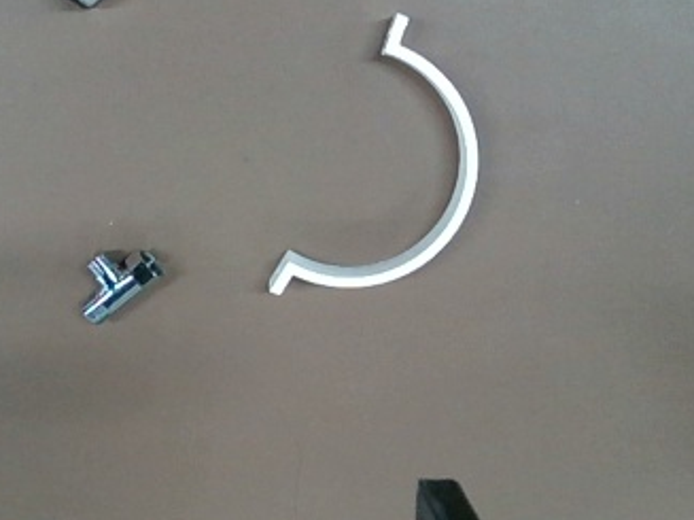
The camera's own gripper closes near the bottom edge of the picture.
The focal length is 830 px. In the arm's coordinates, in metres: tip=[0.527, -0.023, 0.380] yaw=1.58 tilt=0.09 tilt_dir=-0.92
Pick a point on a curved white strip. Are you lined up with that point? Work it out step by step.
Curved white strip: at (296, 266)
Where the gripper would land: (258, 200)
Gap right in the image ≈ 0.026 m
Gap up in the image ≈ -0.040 m
Image right, in the arm's axes = (cos(yaw), sin(yaw)) = (cos(1.58), sin(1.58)) = (-0.009, 1.000)
Image up, in the arm's axes = (-sin(yaw), cos(yaw)) = (-1.000, -0.009)
Move = gap right × image right + gap up × image up = 0.026 × (-0.009, 1.000) + (-0.040) × (-1.000, -0.009) = (0.040, 0.026) m
New position = tip + move = (0.527, -0.023) + (0.040, 0.026) = (0.567, 0.003) m
Length of the move = √(0.040² + 0.026²) = 0.048 m
Lined up (within 0.02 m)? 0.048 ≥ 0.02, so no
